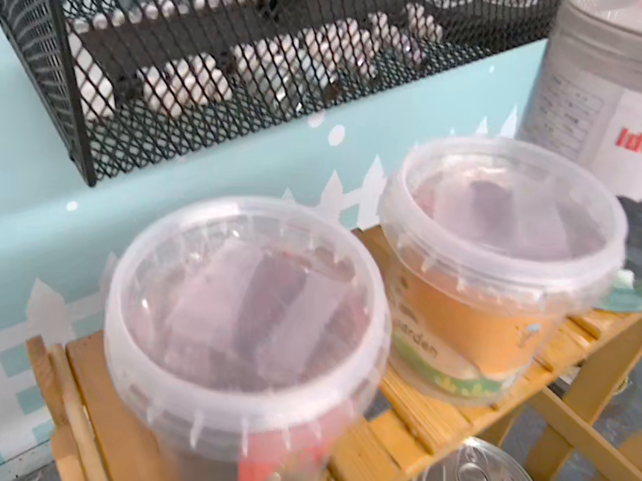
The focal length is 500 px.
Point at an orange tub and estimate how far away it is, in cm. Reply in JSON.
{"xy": [492, 266], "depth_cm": 13.1}
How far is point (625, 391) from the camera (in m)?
0.497
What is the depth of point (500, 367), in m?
0.156
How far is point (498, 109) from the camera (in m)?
0.645
